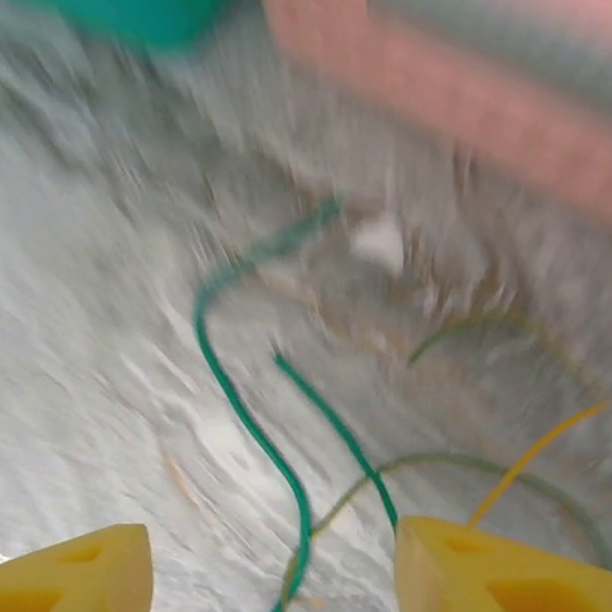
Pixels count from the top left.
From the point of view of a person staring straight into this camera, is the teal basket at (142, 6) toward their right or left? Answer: Right
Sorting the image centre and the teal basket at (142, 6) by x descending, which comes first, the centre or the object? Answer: The centre
